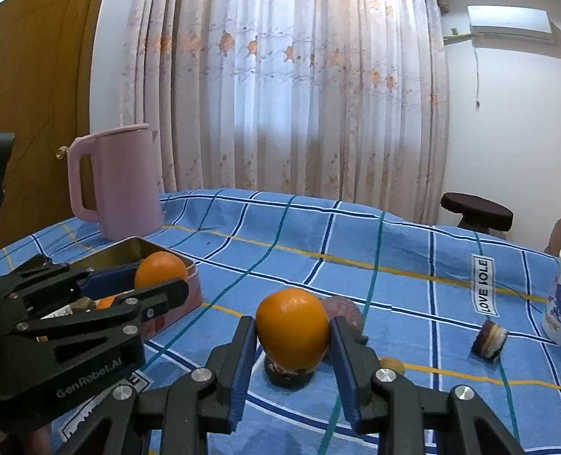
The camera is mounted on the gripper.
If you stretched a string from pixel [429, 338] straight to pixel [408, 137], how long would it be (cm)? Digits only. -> 196.2
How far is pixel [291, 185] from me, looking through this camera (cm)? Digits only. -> 141.9
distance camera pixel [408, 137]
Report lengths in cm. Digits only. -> 180.2
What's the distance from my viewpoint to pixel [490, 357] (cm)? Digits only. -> 16.9
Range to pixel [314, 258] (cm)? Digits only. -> 37.5
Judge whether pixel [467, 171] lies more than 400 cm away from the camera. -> no
